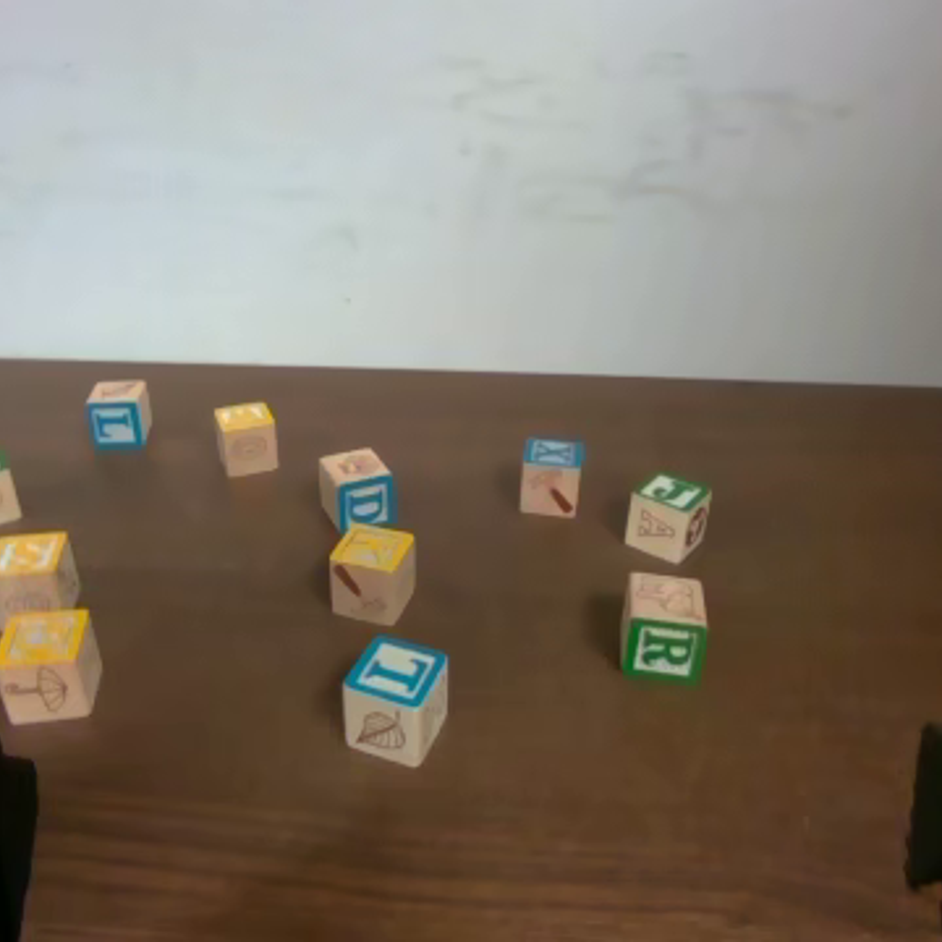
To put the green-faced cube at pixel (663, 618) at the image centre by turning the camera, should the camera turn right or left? right
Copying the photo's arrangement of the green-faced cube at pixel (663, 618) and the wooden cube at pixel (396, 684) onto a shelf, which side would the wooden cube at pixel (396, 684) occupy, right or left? left
